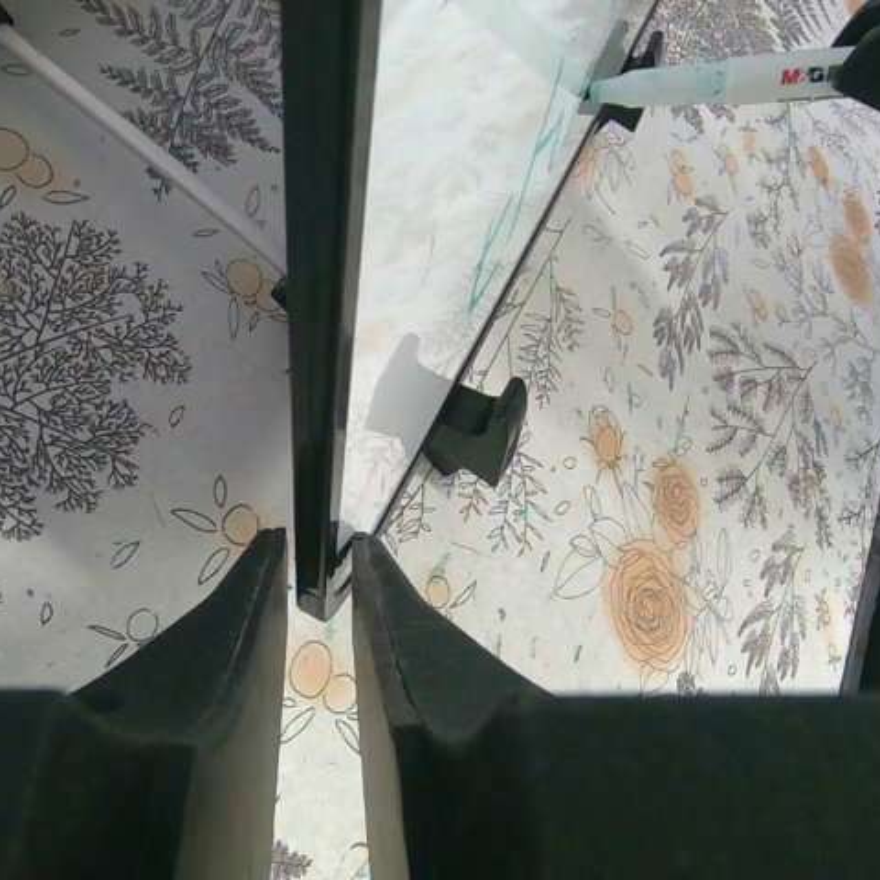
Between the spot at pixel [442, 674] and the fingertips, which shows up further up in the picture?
In the picture, the fingertips appear further up.

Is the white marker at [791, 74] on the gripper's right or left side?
I'm going with right.

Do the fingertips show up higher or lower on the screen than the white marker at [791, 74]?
The fingertips are lower in the 2D image.

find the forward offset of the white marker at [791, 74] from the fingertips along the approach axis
Around 86 millimetres forward.

